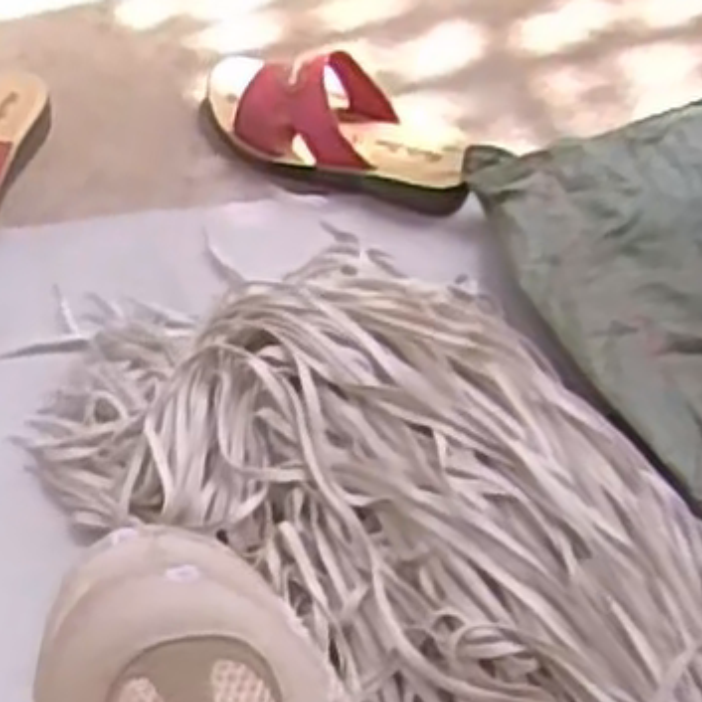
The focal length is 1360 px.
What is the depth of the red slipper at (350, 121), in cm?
108.0
